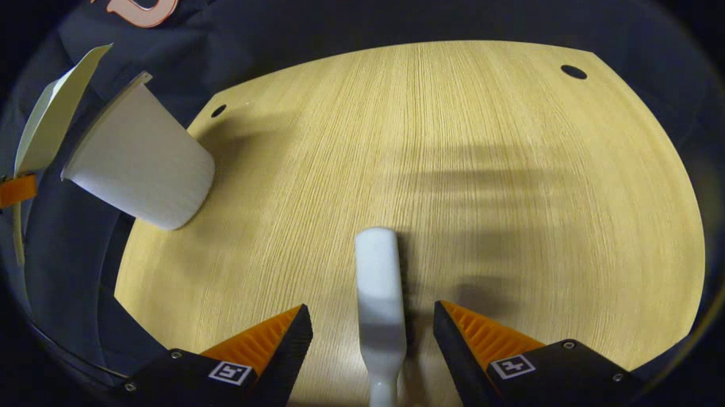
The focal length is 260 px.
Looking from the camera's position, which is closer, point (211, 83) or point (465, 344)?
point (465, 344)

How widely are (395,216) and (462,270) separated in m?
0.094

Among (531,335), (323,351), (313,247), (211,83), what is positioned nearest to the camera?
(531,335)

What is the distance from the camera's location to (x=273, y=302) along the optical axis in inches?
10.01

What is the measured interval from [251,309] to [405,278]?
0.185m

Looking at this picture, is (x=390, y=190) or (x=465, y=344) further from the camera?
(x=390, y=190)

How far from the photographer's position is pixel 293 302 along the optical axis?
0.811 feet

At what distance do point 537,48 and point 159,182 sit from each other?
0.773m

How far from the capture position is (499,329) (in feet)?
0.341

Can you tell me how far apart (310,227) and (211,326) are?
0.695ft

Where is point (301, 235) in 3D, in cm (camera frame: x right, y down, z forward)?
(-7.2, 4.3, 28.9)

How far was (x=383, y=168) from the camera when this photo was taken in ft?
0.996

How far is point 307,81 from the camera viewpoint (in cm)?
49.1

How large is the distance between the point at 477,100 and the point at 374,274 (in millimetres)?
307

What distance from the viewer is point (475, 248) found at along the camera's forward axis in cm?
22.1

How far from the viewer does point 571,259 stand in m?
0.178

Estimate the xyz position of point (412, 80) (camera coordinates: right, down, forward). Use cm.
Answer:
(8.6, -23.8, 38.2)

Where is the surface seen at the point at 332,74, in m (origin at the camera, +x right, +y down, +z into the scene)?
(-0.063, -0.311, 0.473)

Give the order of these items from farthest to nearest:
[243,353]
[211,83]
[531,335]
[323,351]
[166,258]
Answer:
[211,83]
[166,258]
[323,351]
[531,335]
[243,353]

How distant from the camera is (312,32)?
1.483ft

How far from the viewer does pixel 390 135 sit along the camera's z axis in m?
0.328

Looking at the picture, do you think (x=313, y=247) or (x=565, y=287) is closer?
(x=565, y=287)

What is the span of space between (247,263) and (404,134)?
0.280m
